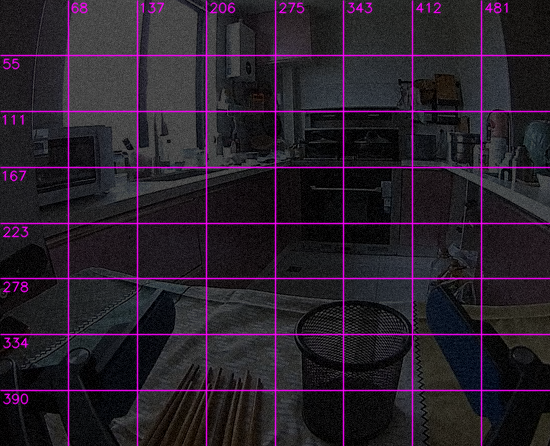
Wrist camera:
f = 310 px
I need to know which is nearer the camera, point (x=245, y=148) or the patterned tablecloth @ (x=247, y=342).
That's the patterned tablecloth @ (x=247, y=342).
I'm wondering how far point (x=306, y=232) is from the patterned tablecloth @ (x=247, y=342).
Somewhere around 2.32m.
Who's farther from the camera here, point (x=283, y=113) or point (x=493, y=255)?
Point (x=283, y=113) is further away.
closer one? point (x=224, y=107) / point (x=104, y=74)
Point (x=104, y=74) is the nearer one.
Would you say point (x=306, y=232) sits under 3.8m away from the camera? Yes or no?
yes
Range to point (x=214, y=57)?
It's roughly 2.32m from the lens.
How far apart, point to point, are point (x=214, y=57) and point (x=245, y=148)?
Estimated: 0.92m.
